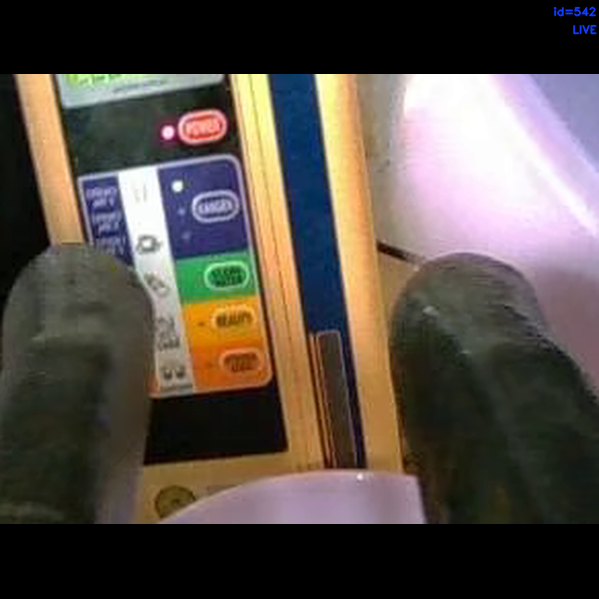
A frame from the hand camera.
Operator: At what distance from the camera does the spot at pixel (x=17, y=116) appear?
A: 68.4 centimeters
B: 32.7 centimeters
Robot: B
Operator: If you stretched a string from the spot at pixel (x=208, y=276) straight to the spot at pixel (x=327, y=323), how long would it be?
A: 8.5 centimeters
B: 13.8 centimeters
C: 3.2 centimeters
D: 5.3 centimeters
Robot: D
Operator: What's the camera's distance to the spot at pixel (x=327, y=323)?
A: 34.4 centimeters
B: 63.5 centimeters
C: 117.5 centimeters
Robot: A
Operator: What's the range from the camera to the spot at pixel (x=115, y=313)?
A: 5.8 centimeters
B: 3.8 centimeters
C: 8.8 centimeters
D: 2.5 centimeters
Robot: C
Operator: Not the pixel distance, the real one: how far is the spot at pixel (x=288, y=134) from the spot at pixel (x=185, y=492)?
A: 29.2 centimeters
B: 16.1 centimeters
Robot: B
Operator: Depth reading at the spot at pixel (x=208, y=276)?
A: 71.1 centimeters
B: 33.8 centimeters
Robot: B
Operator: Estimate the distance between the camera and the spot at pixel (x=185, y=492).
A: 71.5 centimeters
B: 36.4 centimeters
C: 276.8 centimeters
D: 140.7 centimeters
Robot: B
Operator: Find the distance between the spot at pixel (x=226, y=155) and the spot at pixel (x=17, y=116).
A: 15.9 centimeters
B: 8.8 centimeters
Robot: B
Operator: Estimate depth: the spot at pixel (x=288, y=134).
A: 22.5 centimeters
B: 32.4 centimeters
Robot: B
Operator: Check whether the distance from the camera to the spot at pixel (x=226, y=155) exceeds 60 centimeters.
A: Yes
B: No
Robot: B
